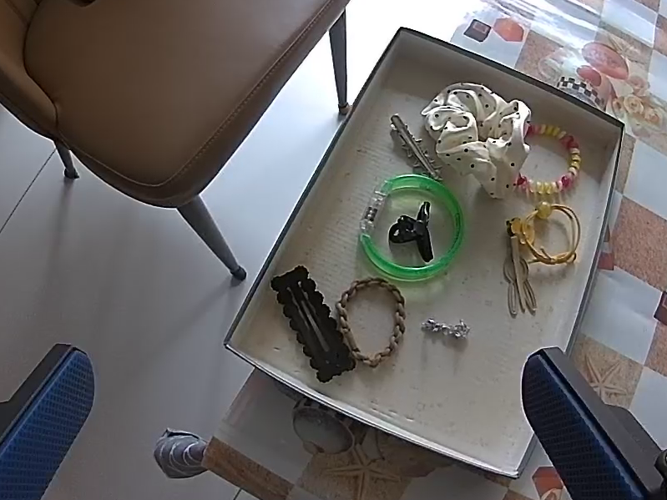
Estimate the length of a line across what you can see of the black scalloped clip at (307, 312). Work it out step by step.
Real span ≈ 7.9 cm
Edge pixels: (287, 273), (339, 374)
Span in the image = √((339 − 287)² + (374 − 273)²) = 114 px
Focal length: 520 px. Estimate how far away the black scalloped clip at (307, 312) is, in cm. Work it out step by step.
Distance from the camera = focal length × real span / span in the image = 520 × 7.9 / 114 = 36.0 cm
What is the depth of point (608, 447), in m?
0.073
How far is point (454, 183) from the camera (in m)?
0.386
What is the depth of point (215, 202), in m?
1.030
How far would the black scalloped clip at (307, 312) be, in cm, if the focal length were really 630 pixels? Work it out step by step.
Distance from the camera = focal length × real span / span in the image = 630 × 7.9 / 114 = 43.7 cm
